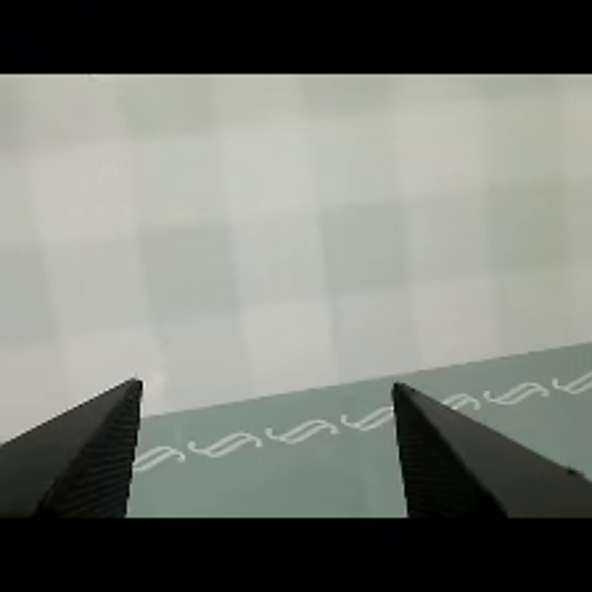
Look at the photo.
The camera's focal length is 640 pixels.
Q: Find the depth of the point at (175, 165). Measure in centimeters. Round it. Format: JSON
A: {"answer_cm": 27}
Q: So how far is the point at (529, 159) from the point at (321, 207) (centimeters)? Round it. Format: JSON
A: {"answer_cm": 10}
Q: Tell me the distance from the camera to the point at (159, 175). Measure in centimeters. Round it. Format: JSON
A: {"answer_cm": 27}
